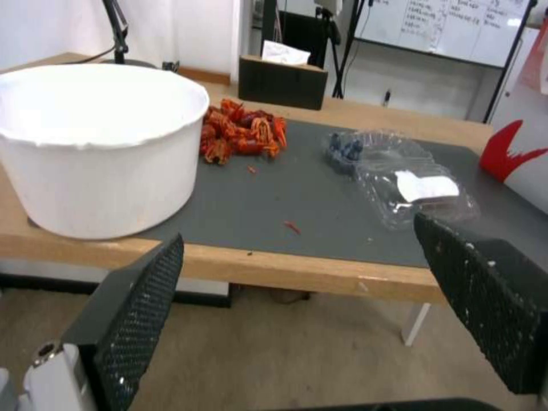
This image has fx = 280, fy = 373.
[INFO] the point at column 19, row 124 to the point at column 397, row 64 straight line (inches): 129.8
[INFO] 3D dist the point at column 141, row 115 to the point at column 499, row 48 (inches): 136.7
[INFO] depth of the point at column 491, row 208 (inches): 18.4
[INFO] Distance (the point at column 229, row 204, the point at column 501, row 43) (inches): 135.3
